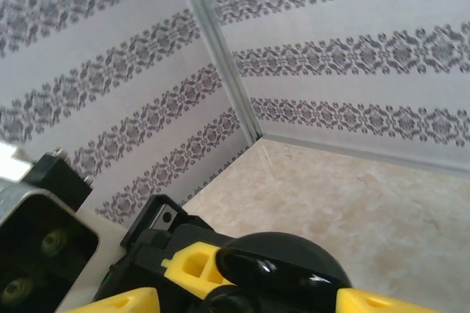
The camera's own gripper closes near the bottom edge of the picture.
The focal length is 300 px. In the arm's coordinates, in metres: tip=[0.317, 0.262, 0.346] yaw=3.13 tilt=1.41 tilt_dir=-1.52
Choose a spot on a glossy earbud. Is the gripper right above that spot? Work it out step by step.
Glossy earbud: at (236, 312)
Spot straight below the gripper: (253, 309)
Offset right in the picture ≈ -0.006 m
Offset up in the picture ≈ 0.001 m
Picture right, in the arm's axes = (cos(yaw), sin(yaw)) = (cos(3.13), sin(3.13)) = (-1.000, 0.012)
Picture up, in the arm's axes = (-sin(yaw), cos(yaw)) = (-0.012, -1.000)
Move = offset right * picture right + offset up * picture up = -0.006 * (-1.000, 0.012) + 0.001 * (-0.012, -1.000) = (0.006, -0.001) m
Goal = tip + move = (0.317, 0.262) + (0.006, -0.001) = (0.323, 0.261) m
Length of the move = sqrt(0.006^2 + (-0.001)^2) = 0.006 m
Lined up (within 0.02 m)? 0.006 < 0.02, so yes
